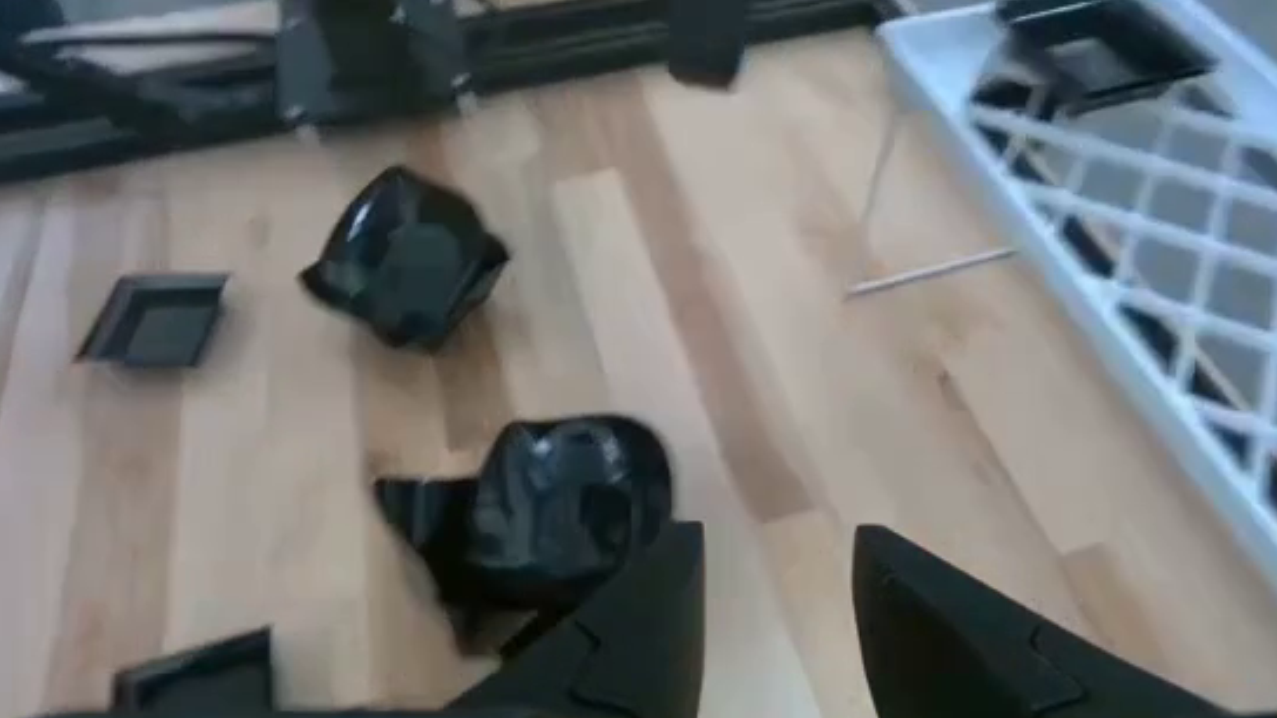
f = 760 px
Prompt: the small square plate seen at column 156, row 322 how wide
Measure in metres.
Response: 0.062 m

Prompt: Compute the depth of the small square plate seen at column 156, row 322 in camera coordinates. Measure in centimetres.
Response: 41.6 cm

